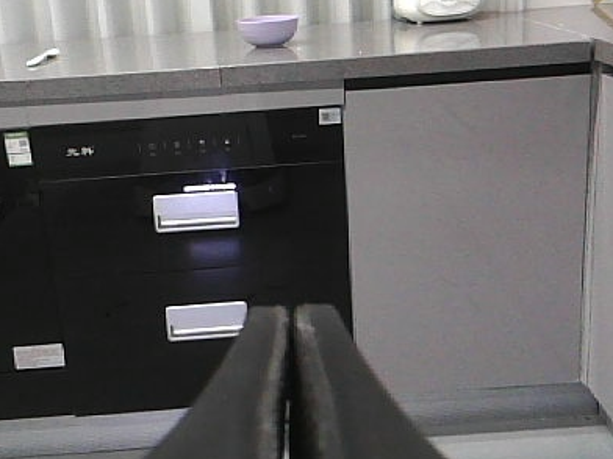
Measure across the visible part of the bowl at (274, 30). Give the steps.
Actual size ≈ 11.8 cm
Endpoints: (238, 30), (296, 30)
Size in the image = 296 − 238 = 58 px
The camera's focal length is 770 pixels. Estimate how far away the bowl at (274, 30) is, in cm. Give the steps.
Distance = focal length × actual size / size in the image = 770 × 11.8 / 58 = 156.7 cm
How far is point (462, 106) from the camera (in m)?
1.443
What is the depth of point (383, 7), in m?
2.023
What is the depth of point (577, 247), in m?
1.537
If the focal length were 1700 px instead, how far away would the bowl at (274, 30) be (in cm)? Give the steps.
Distance = focal length × actual size / size in the image = 1700 × 11.8 / 58 = 345.9 cm
